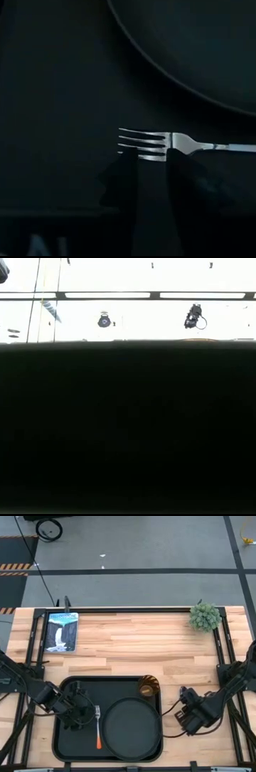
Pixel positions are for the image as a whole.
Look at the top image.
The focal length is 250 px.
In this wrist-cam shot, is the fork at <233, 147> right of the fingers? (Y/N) Y
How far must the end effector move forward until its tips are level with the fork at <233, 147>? approximately 2.8 inches
